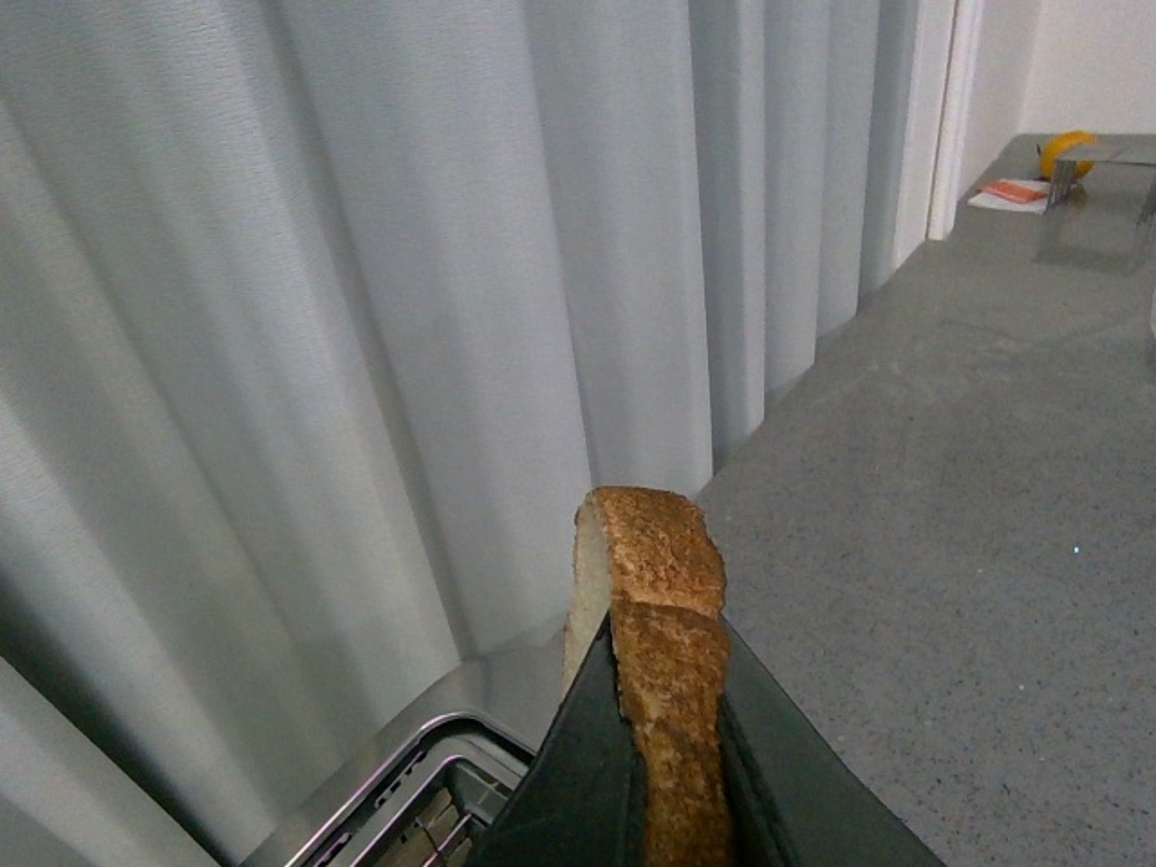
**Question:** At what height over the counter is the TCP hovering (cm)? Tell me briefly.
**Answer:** The drop is 31 centimetres.

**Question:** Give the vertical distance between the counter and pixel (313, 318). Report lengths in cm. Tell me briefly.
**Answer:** It's 28 centimetres up.

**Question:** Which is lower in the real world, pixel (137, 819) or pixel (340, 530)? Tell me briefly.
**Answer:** Pixel (137, 819) is lower.

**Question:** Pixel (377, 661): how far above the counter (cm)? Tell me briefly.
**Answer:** Its height is 8 centimetres.

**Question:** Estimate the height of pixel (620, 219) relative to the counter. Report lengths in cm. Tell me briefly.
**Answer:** Its height is 24 centimetres.

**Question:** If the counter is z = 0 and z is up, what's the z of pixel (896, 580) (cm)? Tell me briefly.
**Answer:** Its height is 0 centimetres.

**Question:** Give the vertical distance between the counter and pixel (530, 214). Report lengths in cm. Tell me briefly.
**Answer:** It's 28 centimetres up.

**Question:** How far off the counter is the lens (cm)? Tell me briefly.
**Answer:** It's 38 centimetres up.

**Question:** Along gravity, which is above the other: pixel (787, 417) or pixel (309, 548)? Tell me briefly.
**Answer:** Pixel (309, 548) is higher.

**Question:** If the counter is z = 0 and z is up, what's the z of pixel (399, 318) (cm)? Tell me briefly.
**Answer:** It's 24 centimetres up.

